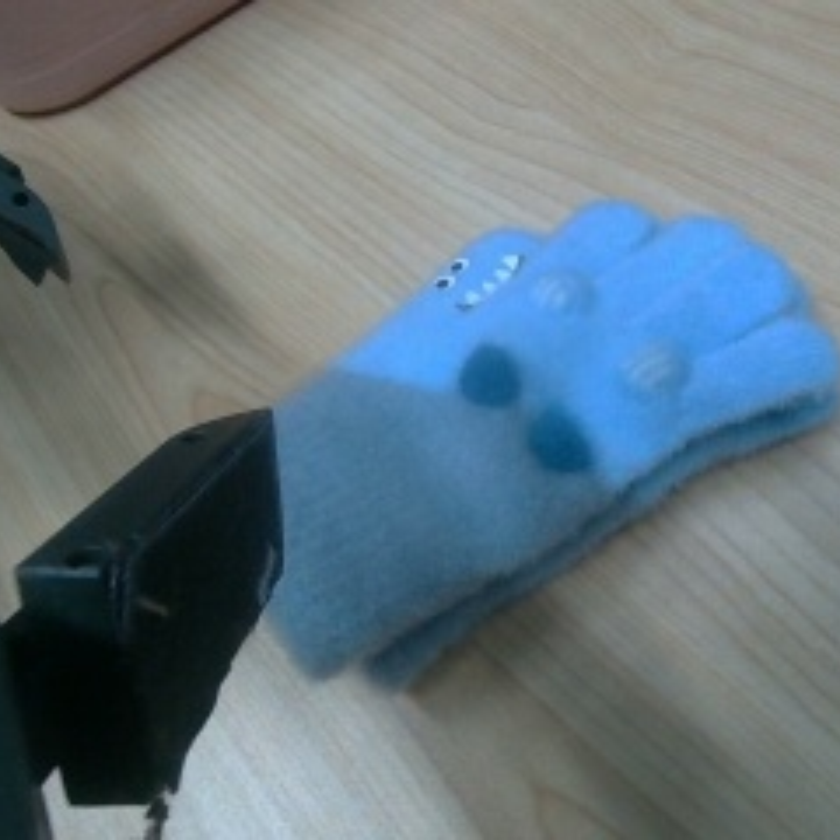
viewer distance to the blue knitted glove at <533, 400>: 15.5 cm
